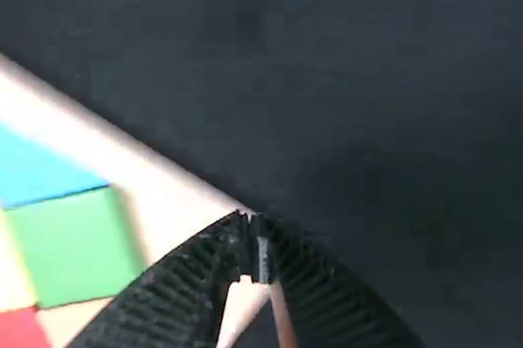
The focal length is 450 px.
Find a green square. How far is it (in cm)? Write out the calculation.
Pixel: (76, 241)
Edges: (26, 265), (129, 228)
Span in the image = sqrt((129 - 26)^2 + (265 - 228)^2) = 109 px
Physical span: about 3.6 cm
Depth = focal length * physical span / span in the image = 450 * 3.6 / 109 = 14.9 cm
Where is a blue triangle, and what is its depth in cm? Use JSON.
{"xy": [27, 173], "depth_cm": 13.7}
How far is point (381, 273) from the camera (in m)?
0.152
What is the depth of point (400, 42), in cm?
12.9
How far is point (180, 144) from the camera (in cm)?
13.9
